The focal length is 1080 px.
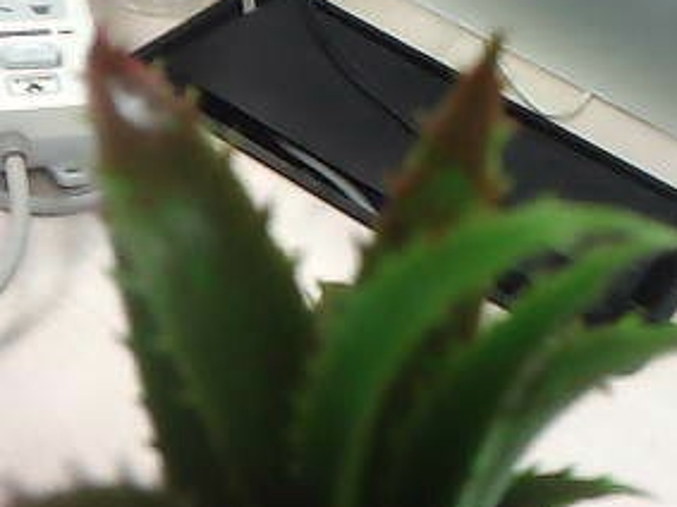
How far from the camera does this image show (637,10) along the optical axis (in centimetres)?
49.5

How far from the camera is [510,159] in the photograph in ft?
1.576

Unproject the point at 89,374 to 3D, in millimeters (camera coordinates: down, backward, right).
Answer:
(41, -388, -85)

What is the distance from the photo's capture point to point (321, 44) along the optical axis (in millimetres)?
517

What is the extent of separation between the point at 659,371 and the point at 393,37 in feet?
0.709

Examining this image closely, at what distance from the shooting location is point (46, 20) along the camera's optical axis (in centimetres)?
44.7

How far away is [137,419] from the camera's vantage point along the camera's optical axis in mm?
379

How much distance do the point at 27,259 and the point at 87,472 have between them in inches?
3.73

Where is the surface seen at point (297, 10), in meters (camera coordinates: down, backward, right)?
(-0.120, -0.536, -0.020)

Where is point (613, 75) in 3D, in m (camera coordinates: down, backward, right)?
(-0.087, -0.522, 0.135)

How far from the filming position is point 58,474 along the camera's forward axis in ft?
1.185

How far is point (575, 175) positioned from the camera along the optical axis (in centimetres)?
47.8

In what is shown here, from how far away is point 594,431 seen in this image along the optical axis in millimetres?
392

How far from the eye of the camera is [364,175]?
46.0 centimetres
